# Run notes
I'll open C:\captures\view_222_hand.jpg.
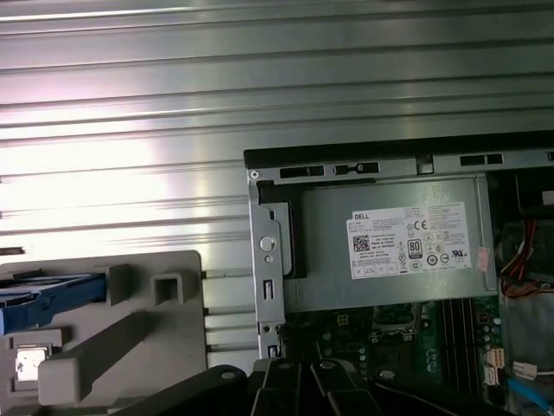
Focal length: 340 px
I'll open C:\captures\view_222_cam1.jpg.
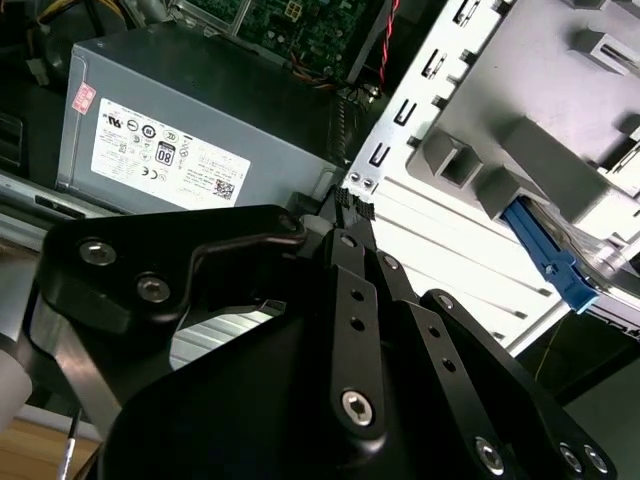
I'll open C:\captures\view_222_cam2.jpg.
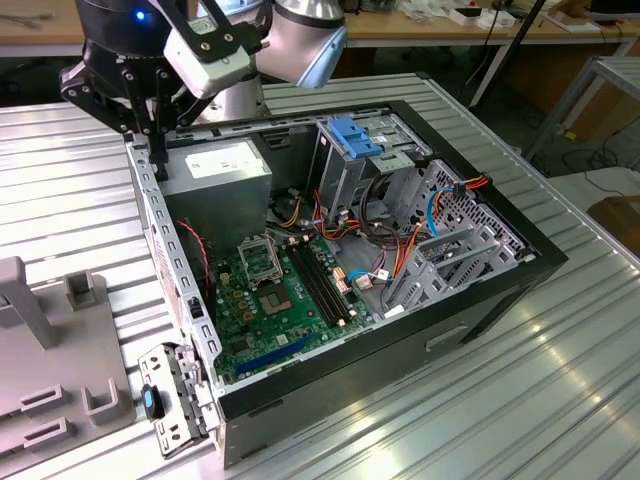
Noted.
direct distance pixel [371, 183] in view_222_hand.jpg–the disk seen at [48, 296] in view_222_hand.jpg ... 24 centimetres
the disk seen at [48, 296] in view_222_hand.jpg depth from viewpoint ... 24 centimetres
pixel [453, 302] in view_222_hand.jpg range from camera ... 35 centimetres
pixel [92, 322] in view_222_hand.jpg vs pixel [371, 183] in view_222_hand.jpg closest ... pixel [371, 183] in view_222_hand.jpg
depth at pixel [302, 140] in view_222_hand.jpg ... 38 centimetres
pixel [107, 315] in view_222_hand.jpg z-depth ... 36 centimetres
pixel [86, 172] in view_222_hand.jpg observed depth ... 37 centimetres
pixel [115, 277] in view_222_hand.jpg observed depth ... 34 centimetres
